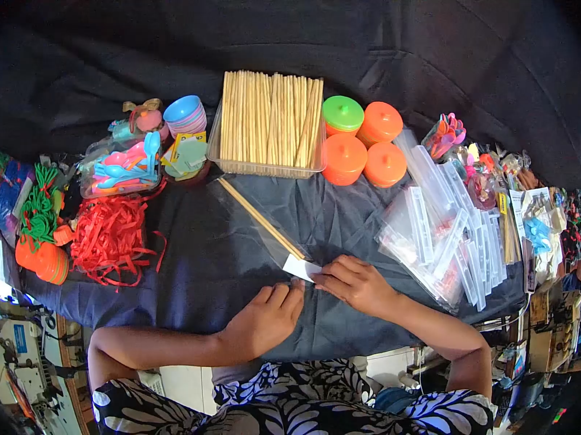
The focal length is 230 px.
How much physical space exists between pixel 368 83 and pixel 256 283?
426mm

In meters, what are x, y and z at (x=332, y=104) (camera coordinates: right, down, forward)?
(0.079, -0.210, 0.373)

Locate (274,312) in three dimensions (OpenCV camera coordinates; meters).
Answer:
(-0.020, 0.120, 0.265)

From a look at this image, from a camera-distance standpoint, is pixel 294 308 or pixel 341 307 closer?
pixel 294 308

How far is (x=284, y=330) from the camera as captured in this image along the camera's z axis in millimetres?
263

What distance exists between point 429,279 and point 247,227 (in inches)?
13.77

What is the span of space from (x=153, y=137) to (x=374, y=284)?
45.0 centimetres

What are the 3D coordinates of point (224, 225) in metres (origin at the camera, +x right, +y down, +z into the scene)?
(-0.109, 0.013, 0.357)

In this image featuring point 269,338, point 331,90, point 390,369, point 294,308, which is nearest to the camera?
point 269,338

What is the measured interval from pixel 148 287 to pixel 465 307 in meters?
0.600

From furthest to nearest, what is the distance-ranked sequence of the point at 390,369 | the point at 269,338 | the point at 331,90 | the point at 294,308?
the point at 390,369
the point at 331,90
the point at 294,308
the point at 269,338

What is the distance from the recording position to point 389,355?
3.036 ft

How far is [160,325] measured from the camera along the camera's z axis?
0.281 meters

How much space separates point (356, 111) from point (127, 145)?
47.4 cm

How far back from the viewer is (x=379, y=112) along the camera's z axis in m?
0.374

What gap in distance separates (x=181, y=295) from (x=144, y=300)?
0.072 metres

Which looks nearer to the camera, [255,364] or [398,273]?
[398,273]

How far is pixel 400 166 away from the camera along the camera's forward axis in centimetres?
37.5

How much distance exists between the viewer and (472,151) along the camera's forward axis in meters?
0.456

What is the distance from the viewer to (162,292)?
0.305 metres

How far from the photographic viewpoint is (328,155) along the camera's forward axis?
1.209 feet

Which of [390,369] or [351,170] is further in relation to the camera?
[390,369]

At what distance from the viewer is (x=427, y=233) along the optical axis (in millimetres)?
371
